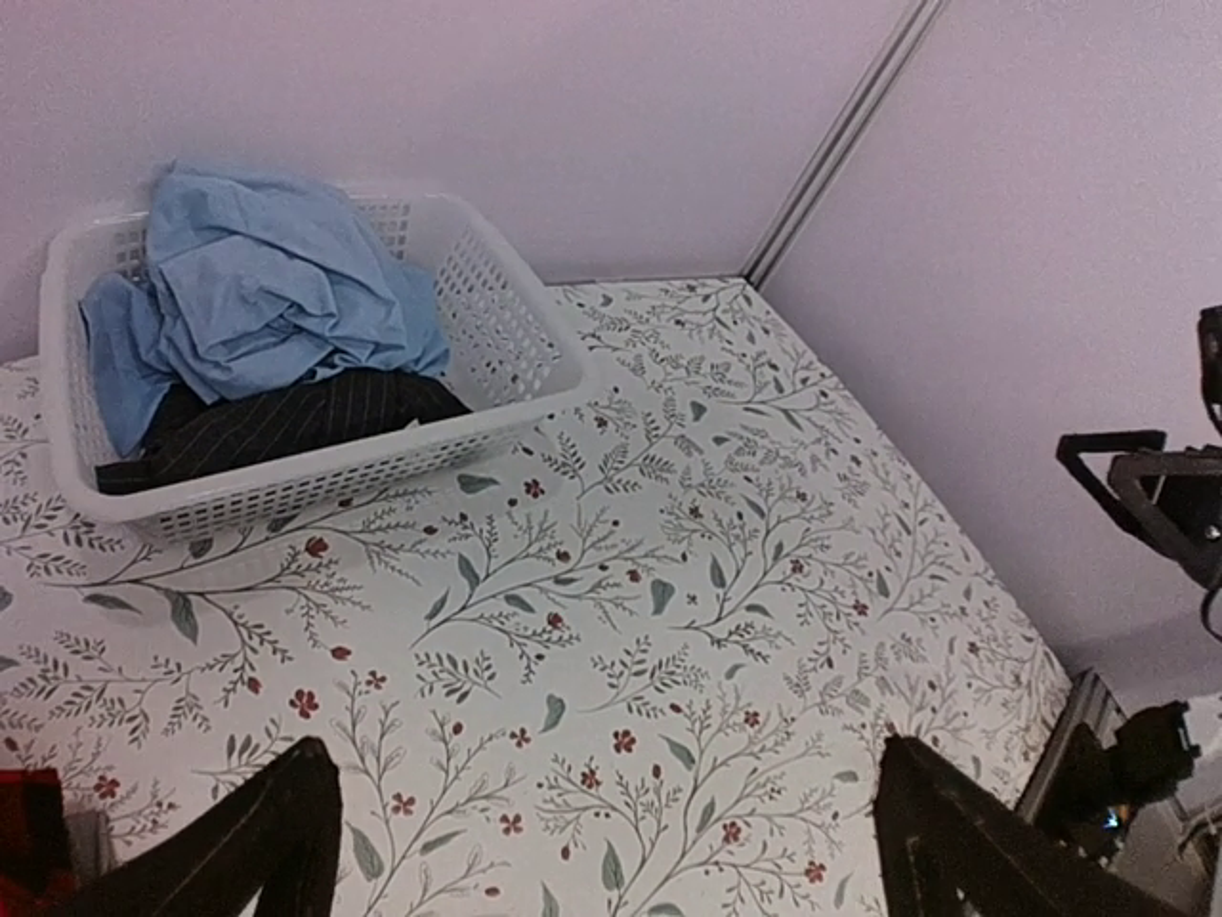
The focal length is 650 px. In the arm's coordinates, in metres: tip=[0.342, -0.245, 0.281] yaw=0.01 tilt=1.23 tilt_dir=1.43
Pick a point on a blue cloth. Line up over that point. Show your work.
Blue cloth: at (273, 291)
Spot straight below the gripper: (396, 881)
Gap right in the picture ≈ -0.155 m
Gap up in the picture ≈ 0.294 m
Picture right, in the arm's axes = (cos(yaw), sin(yaw)) = (cos(0.01), sin(0.01)) = (1.000, 0.010)
Picture up, in the arm's axes = (-sin(yaw), cos(yaw)) = (-0.010, 1.000)
Move = gap right × picture right + gap up × picture up = -0.155 × (1.000, 0.010) + 0.294 × (-0.010, 1.000) = (-0.158, 0.292) m
Target = tip + move = (0.342, -0.245) + (-0.158, 0.292) = (0.184, 0.047) m
Length of the move = √((-0.158)² + 0.292²) = 0.332 m
Already lined up (within 0.02 m)? 0.332 ≥ 0.02, so no
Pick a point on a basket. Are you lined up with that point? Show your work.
Basket: at (520, 363)
Spot straight below the gripper: (396, 881)
Gap right in the picture ≈ 0.021 m
Gap up in the picture ≈ 0.354 m
Picture right, in the arm's axes = (cos(yaw), sin(yaw)) = (cos(0.01), sin(0.01)) = (1.000, 0.010)
Picture up, in the arm's axes = (-sin(yaw), cos(yaw)) = (-0.010, 1.000)
Move = gap right × picture right + gap up × picture up = 0.021 × (1.000, 0.010) + 0.354 × (-0.010, 1.000) = (0.017, 0.354) m
Target = tip + move = (0.342, -0.245) + (0.017, 0.354) = (0.359, 0.109) m
Length of the move = √(0.017² + 0.354²) = 0.354 m
Lined up (within 0.02 m)? 0.354 ≥ 0.02, so no
